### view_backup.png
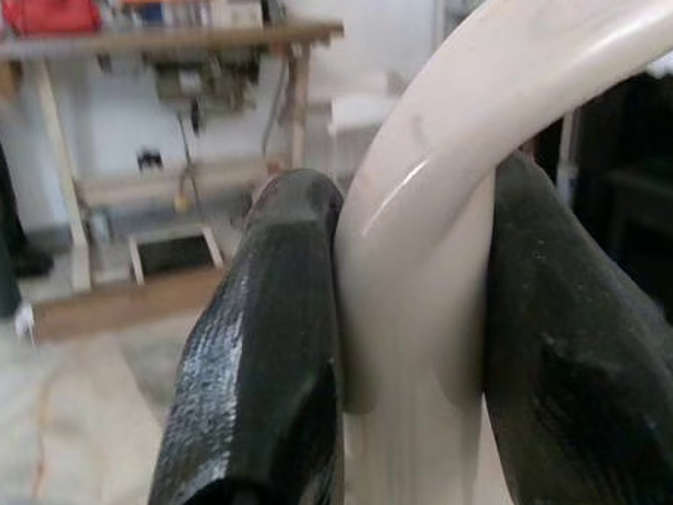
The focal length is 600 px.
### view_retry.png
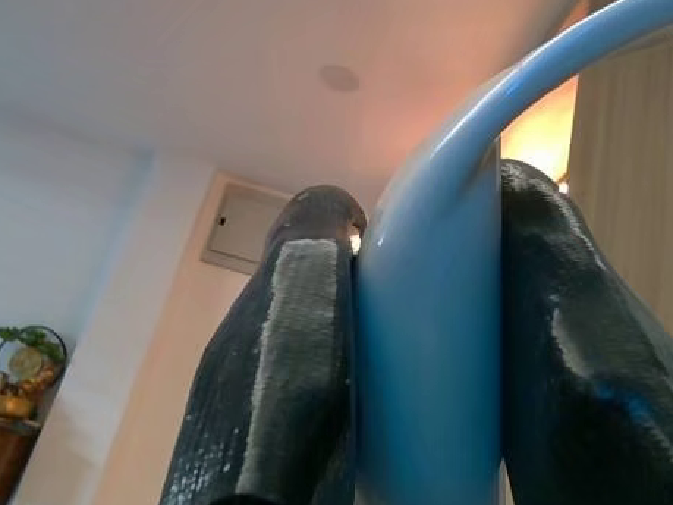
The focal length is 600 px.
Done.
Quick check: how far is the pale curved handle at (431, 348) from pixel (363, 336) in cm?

0.8 centimetres

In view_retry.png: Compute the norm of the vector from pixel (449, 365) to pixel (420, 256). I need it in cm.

1.4 centimetres

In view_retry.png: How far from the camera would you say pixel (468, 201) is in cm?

7.1 centimetres

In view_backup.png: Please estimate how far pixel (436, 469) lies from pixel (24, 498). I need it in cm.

120.6 centimetres

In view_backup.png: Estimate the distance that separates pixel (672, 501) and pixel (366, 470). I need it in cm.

3.9 centimetres

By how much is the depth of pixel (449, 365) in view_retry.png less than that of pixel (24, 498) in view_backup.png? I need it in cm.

100.2 centimetres

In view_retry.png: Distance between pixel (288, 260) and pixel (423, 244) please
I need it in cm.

1.6 centimetres

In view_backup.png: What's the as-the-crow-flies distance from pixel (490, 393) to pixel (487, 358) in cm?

0.4 centimetres

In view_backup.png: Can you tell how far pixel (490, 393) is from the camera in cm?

7.3 centimetres

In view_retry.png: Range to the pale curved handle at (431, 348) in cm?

7.2 centimetres

